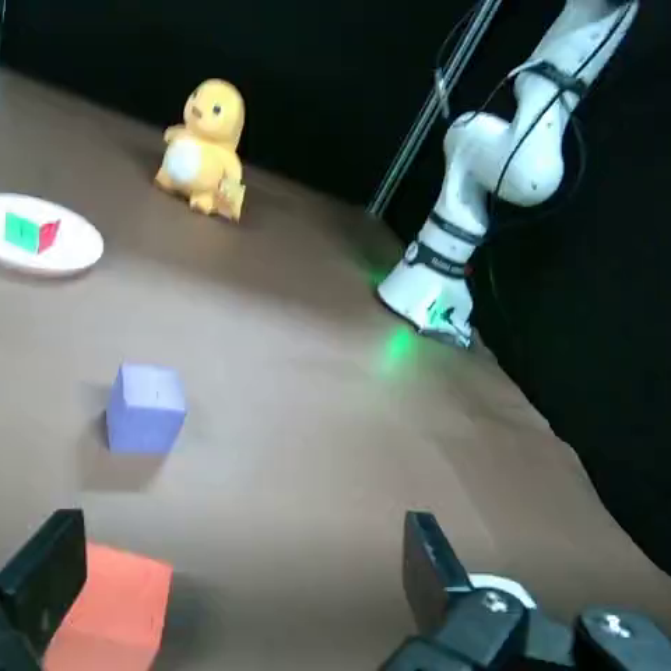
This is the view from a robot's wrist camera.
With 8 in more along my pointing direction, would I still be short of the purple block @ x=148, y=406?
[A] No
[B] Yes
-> B
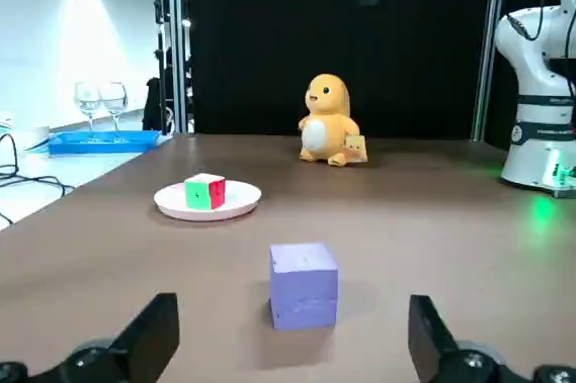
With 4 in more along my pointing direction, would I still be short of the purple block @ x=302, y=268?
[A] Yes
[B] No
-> A
